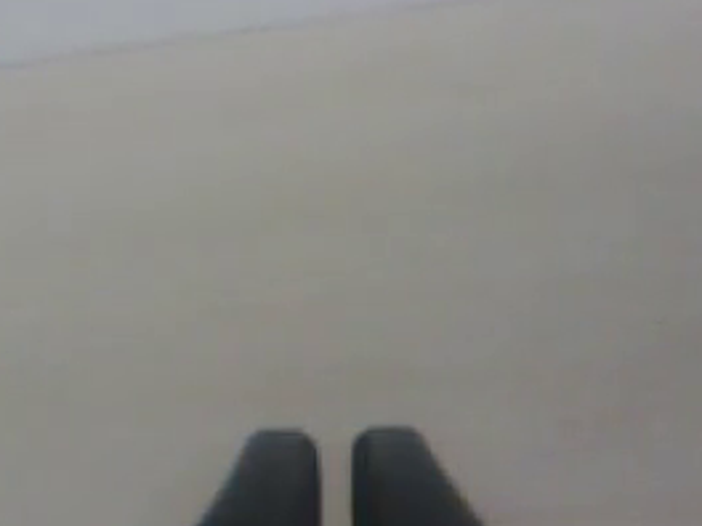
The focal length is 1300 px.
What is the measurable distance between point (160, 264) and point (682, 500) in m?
0.240

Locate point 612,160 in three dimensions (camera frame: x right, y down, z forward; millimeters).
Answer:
(106, -42, 529)

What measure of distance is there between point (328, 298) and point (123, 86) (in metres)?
0.250

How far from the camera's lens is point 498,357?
439 millimetres

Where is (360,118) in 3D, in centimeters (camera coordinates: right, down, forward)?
(0.4, -6.7, 60.1)

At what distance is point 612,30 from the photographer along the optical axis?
24.70 inches

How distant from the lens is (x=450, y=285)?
1.570 feet

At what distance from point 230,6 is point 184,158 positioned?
0.140 meters

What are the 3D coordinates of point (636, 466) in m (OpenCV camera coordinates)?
(0.083, 0.059, 0.386)

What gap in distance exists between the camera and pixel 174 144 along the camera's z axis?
0.614m

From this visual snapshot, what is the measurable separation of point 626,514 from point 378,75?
0.316m

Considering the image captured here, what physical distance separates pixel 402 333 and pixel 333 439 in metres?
0.056

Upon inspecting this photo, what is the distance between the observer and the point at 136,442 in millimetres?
437

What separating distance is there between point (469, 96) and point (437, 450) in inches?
9.32

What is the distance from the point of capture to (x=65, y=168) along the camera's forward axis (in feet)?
2.014

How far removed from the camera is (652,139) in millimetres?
537

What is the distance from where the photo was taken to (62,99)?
2.236 ft

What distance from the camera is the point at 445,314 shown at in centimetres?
46.4
